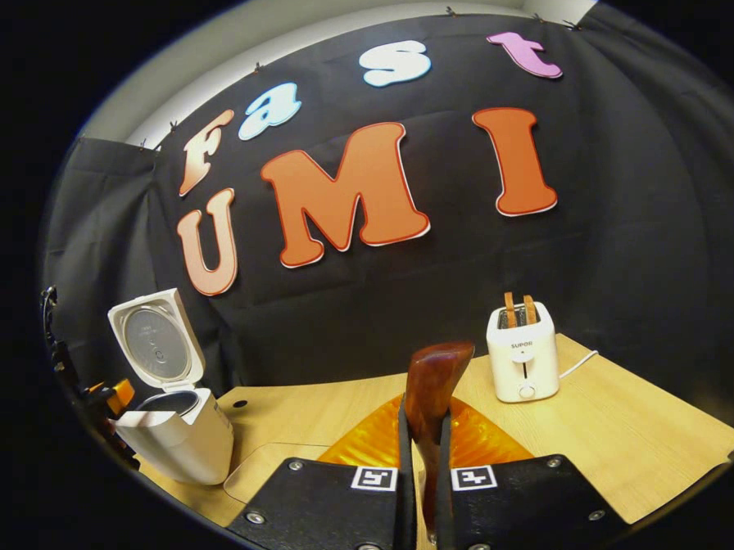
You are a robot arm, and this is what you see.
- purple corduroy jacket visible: 0
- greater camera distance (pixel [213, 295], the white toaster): Pixel [213, 295]
